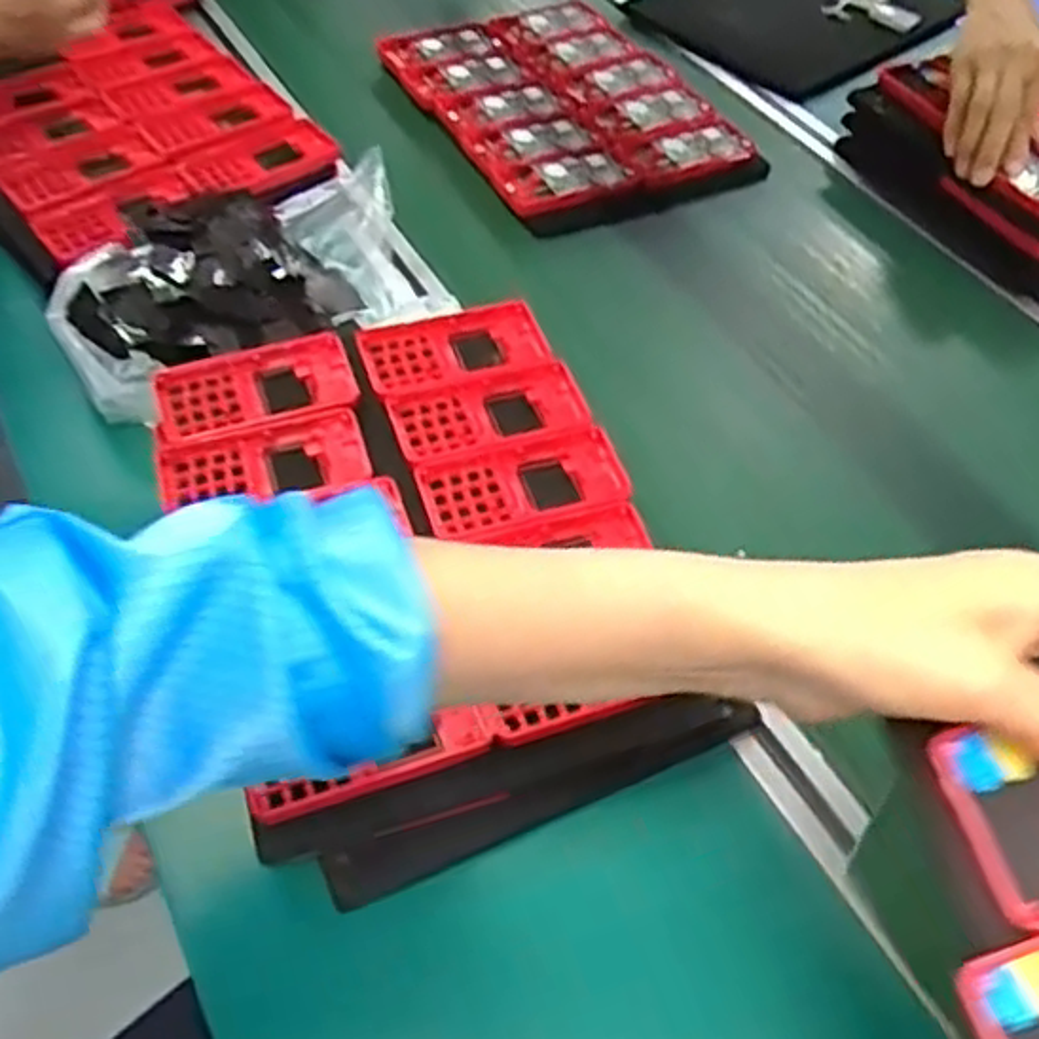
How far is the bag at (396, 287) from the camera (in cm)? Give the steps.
Endpoints: (69, 359), (400, 230)
Real size: about 25.0 cm
Size in pixels = sqrt((400 - 69)^2 + (359 - 230)^2) = 355 px
Focal length: about 1070 px
Depth = focal length * real size / size in pixels = 1070 * 25.0 / 355 = 75.4 cm
